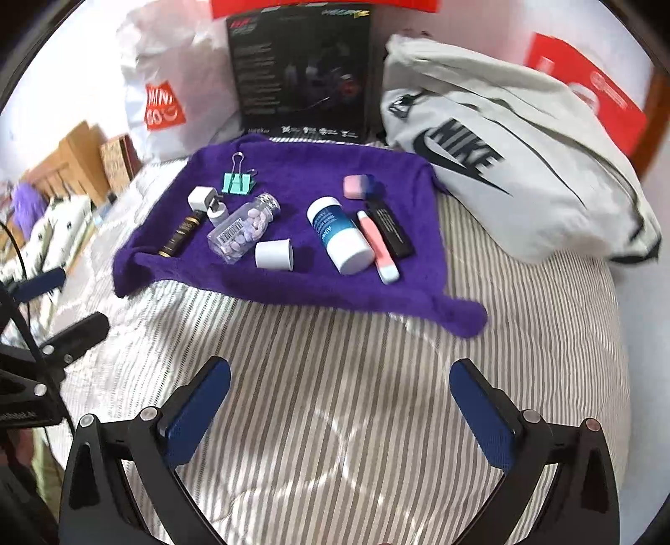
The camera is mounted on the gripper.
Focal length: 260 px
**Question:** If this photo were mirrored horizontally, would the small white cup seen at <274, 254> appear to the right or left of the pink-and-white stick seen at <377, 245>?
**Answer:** Right.

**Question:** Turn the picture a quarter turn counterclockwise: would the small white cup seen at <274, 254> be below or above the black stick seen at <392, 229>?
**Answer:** Below.

